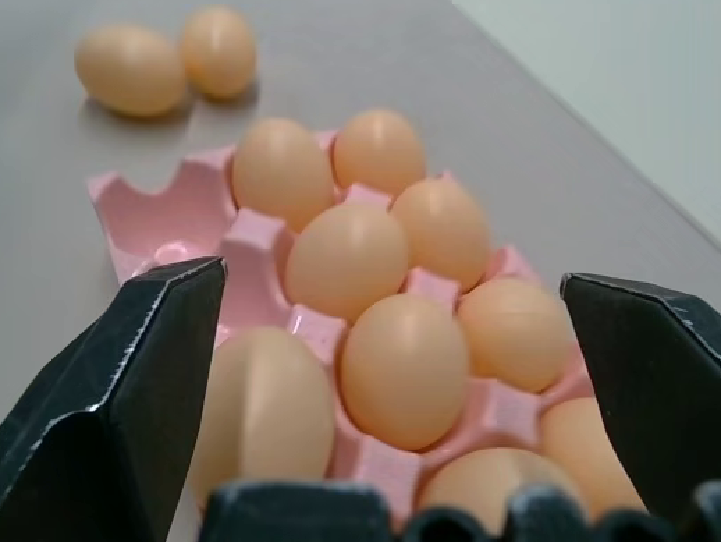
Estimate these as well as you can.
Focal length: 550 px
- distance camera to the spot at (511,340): 17.8 centimeters
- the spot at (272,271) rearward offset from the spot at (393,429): 3.0 centimeters
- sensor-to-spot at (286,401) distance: 13.7 centimeters
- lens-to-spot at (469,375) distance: 17.5 centimeters
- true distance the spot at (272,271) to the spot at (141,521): 12.5 centimeters
